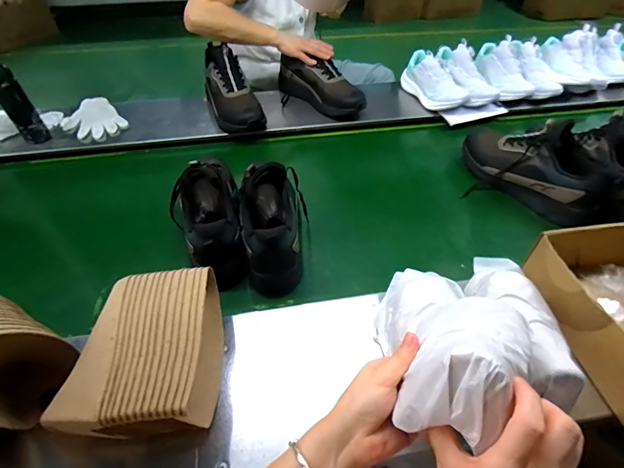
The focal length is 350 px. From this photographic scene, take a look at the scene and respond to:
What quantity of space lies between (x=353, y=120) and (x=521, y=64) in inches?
20.34

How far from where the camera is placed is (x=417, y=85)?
103.3 cm

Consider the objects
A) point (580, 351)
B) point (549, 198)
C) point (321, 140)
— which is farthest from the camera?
point (321, 140)

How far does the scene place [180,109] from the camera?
104.6cm

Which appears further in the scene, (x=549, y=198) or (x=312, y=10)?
(x=312, y=10)

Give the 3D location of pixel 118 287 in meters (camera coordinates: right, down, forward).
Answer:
(-0.254, 0.070, 0.463)

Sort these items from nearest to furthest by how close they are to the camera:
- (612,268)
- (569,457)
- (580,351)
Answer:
(569,457) < (580,351) < (612,268)

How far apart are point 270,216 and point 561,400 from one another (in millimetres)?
493

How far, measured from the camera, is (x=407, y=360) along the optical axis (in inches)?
13.12

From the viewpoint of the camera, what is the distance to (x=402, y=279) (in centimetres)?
56.6

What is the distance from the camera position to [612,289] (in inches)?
22.91

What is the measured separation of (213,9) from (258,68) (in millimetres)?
281

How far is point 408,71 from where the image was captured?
1049mm

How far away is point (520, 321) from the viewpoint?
1.261 ft

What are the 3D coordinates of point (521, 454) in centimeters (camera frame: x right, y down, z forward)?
(13.7, 14.4, 23.1)

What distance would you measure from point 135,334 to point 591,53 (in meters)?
1.38

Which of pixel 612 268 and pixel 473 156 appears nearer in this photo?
pixel 612 268

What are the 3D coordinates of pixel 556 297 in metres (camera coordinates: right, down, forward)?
(0.365, 0.096, 0.527)

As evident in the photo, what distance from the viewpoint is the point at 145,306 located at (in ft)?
1.44

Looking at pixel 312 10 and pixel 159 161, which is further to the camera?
pixel 312 10

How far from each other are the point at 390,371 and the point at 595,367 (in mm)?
348

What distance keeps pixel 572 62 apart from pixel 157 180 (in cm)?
121.8

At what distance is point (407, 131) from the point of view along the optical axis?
1002 mm
